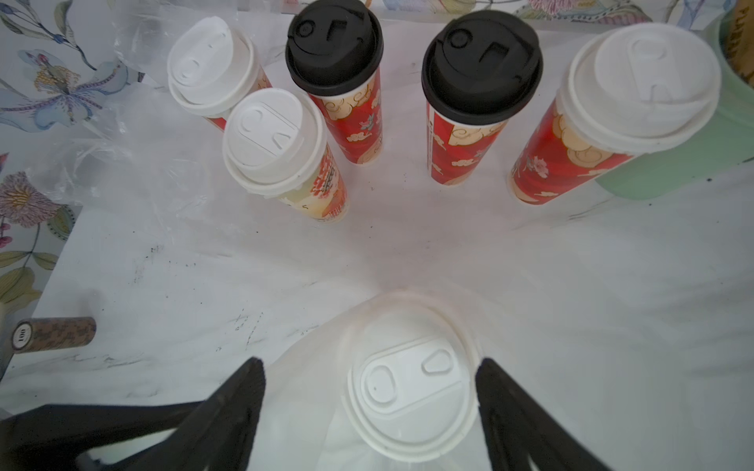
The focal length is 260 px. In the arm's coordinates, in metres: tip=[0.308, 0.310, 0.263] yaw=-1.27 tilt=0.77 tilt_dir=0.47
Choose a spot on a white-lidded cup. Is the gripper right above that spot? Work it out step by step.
White-lidded cup: at (408, 391)
Where the gripper would land: (387, 350)
Error right in the image ≈ 0.011 m
Error up in the image ≈ -0.019 m
Image right, in the arm's axes = (cos(yaw), sin(yaw)) = (cos(-1.27), sin(-1.27)) = (0.296, -0.955)
Image up, in the arm's axes = (-sin(yaw), cos(yaw)) = (0.955, 0.296)
Move = error right · image right + error up · image up = 0.011 · (0.296, -0.955) + (-0.019) · (0.955, 0.296) = (-0.015, -0.016) m
Goal = tip + move = (0.308, 0.310) + (-0.015, -0.016) = (0.293, 0.294) m
Distance to move = √((-0.015)² + (-0.016)²) = 0.022 m
Lined up (within 0.02 m)? 0.022 ≥ 0.02, so no
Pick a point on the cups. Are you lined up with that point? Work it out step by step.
Cups: at (482, 61)
Where the gripper would land: (387, 350)
Error right in the image ≈ 0.073 m
Error up in the image ≈ 0.186 m
Image right, in the arm's axes = (cos(yaw), sin(yaw)) = (cos(-1.27), sin(-1.27)) = (0.296, -0.955)
Image up, in the arm's axes = (-sin(yaw), cos(yaw)) = (0.955, 0.296)
Move = error right · image right + error up · image up = 0.073 · (0.296, -0.955) + 0.186 · (0.955, 0.296) = (0.199, -0.015) m
Goal = tip + move = (0.308, 0.310) + (0.199, -0.015) = (0.507, 0.295) m
Distance to move = √(0.199² + (-0.015)²) = 0.200 m
Lined up (within 0.02 m)? 0.200 ≥ 0.02, so no
